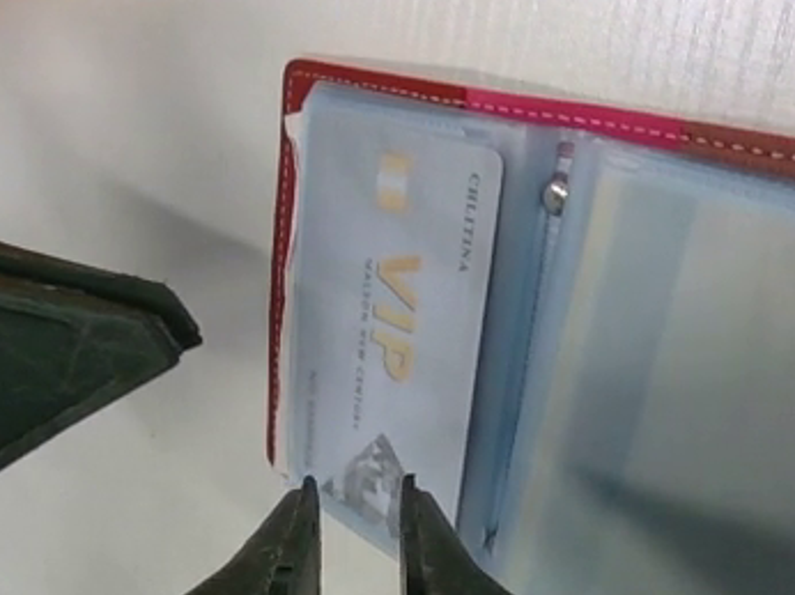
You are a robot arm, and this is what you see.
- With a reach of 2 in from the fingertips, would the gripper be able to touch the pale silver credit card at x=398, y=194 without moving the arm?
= no
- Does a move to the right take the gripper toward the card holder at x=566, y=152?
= yes
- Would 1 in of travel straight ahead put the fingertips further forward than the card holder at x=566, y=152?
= no
